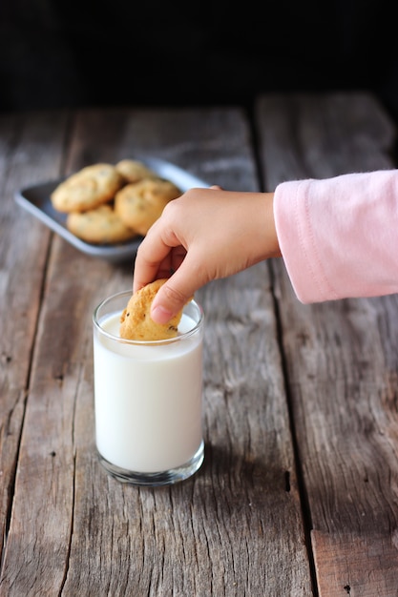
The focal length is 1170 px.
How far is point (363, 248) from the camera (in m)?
0.663
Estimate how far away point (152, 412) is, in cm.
68.3
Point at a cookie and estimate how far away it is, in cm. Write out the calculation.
Location: (87, 189)
Edges: (52, 204), (120, 174)
Size in pixels = sqrt((120 - 52)**2 + (204 - 174)**2) = 74 px
Actual size ~ 5.9 cm
Distance from the camera = focal length * actual size / size in pixels = 1170 * 5.9 / 74 = 93.3 cm
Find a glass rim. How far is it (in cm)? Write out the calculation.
Location: (145, 340)
Edges: (93, 319), (199, 328)
Size in pixels = sqrt((199 - 93)**2 + (328 - 319)**2) = 106 px
Actual size ~ 6.1 cm
Distance from the camera = focal length * actual size / size in pixels = 1170 * 6.1 / 106 = 67.3 cm
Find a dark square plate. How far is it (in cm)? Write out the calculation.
Location: (57, 218)
Edges: (38, 218), (206, 186)
Size in pixels = sqrt((206 - 38)**2 + (218 - 186)**2) = 171 px
Actual size ~ 14.3 cm
Distance from the camera = focal length * actual size / size in pixels = 1170 * 14.3 / 171 = 97.8 cm
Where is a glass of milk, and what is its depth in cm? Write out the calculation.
Location: (148, 399)
Edges: (129, 292), (156, 484)
Size in pixels = sqrt((156 - 129)**2 + (484 - 292)**2) = 194 px
Actual size ~ 11.5 cm
Distance from the camera = focal length * actual size / size in pixels = 1170 * 11.5 / 194 = 69.4 cm
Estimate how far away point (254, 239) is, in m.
0.672
